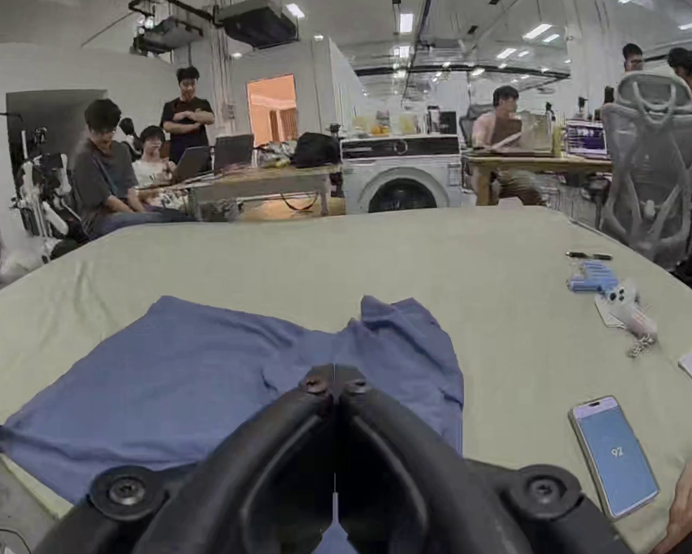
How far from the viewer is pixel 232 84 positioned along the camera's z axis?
5297 millimetres

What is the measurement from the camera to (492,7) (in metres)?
5.255

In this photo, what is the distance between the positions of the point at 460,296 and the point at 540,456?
1.081ft

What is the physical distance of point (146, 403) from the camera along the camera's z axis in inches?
12.53

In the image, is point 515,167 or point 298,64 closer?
point 515,167

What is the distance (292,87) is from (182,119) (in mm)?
4230

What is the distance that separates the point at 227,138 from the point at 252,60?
5382mm

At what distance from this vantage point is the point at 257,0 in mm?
3465

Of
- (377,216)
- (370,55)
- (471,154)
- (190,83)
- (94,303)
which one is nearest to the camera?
(94,303)

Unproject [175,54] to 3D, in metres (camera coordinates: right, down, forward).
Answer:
(-3.625, -4.579, 4.466)

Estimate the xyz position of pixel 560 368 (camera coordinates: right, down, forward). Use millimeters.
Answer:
(285, 131, 330)

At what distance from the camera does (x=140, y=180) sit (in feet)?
5.892

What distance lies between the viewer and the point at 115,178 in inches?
56.03

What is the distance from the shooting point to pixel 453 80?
265.28 inches

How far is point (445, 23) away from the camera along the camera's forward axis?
5.861m

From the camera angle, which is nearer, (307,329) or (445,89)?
(307,329)

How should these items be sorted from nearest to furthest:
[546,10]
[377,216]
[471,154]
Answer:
[377,216] → [471,154] → [546,10]

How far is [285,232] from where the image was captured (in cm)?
100.7

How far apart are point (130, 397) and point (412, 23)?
26.886 ft

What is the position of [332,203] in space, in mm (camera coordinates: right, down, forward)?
(-71, -378, 1522)

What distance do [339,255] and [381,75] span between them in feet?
26.575

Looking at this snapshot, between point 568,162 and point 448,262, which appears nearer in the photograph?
point 448,262

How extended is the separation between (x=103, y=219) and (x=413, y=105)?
7.934 m
